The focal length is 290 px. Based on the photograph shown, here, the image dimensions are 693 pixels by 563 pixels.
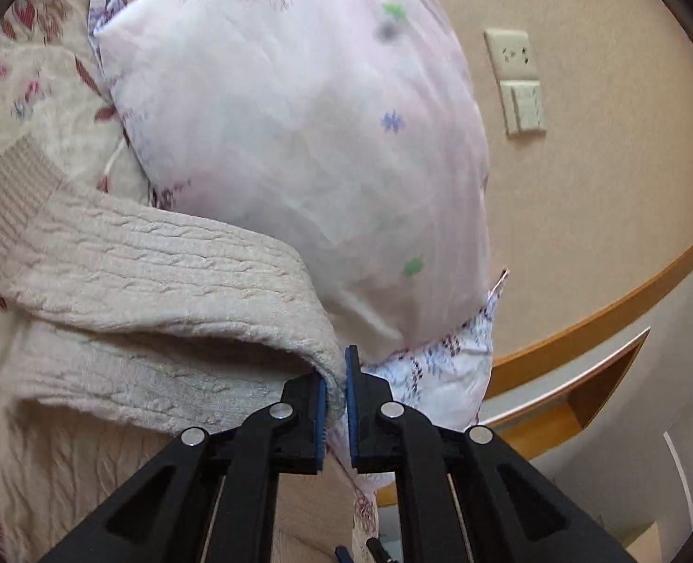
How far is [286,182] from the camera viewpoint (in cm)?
18.9

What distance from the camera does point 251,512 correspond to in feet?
0.134

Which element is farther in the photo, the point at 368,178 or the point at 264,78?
the point at 368,178

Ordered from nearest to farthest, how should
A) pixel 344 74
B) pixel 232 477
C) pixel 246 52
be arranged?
pixel 232 477 < pixel 246 52 < pixel 344 74

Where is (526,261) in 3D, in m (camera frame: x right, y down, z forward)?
(0.336, -0.038, 0.458)

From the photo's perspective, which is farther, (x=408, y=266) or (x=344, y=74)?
(x=408, y=266)

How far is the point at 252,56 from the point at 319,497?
48.0 centimetres

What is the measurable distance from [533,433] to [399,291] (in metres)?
1.885

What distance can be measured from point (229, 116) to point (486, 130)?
1.136ft

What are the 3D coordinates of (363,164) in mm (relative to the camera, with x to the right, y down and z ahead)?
(13, -86, 198)

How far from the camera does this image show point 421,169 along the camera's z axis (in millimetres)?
216

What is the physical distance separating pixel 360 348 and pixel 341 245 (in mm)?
166

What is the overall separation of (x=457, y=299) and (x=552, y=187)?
28.6 cm

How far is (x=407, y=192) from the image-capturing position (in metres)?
0.221

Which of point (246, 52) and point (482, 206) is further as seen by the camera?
point (482, 206)

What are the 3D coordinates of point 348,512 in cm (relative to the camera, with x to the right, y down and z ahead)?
(0.7, 37.1, 34.9)

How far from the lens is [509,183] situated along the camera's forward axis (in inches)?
14.84

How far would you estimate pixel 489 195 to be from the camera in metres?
0.388

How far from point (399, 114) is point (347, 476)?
58.9 centimetres

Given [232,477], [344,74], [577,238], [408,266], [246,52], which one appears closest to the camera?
[232,477]

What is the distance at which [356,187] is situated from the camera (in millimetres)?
205

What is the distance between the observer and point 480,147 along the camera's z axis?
23.7cm

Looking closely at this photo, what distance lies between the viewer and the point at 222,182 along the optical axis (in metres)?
0.179
